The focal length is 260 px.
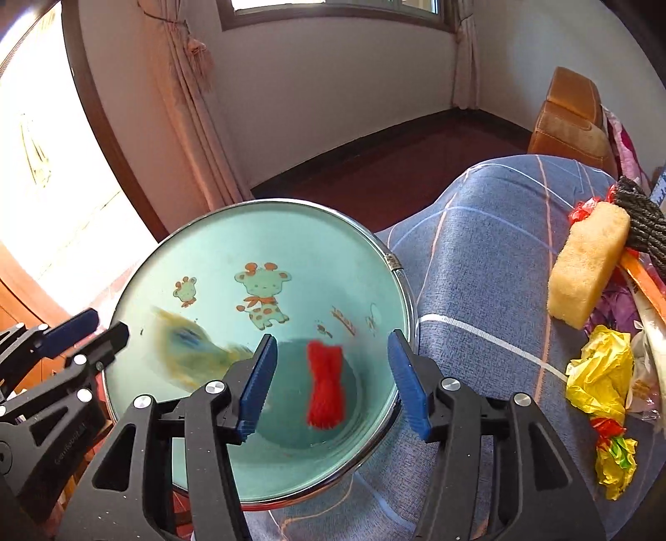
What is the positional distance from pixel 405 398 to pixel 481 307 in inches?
2.57

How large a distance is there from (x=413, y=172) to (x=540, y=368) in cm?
140.5

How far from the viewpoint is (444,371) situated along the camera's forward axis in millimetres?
100

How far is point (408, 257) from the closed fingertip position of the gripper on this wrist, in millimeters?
93

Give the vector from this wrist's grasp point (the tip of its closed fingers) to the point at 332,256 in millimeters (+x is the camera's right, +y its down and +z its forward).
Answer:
(1, -50, 80)

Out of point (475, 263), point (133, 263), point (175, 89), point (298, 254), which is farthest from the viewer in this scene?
point (133, 263)

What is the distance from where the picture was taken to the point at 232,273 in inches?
9.95

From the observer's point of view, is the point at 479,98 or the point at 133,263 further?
the point at 479,98

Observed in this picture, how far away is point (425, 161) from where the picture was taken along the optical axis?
138.5cm

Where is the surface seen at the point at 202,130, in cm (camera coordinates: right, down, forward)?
(-42.3, -47.3, 68.3)

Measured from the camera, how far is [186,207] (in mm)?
924

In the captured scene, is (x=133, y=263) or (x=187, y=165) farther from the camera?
(x=133, y=263)

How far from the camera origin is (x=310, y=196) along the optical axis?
1208 mm

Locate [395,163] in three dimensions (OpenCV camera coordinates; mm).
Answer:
(384, -633, 1365)

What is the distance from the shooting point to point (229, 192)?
0.897m

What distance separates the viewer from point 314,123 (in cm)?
111.4

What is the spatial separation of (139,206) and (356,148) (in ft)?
3.876

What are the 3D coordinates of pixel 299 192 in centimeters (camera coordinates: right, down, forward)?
(-15.0, -40.4, 123.9)

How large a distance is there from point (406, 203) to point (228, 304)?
1.048m

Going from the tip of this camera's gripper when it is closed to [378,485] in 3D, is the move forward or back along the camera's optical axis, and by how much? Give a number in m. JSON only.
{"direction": "back", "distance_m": 0.043}

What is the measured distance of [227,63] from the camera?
669 millimetres

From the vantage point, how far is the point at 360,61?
3.305 feet

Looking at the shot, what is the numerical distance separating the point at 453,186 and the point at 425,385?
0.219 meters

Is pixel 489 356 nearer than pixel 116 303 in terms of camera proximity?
Yes

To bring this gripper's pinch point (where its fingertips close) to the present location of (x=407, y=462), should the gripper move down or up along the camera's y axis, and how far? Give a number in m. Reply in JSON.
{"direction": "down", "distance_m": 0.044}

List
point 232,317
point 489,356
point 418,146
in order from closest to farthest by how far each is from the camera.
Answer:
point 489,356 → point 232,317 → point 418,146

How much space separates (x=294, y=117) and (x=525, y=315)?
47.57 inches
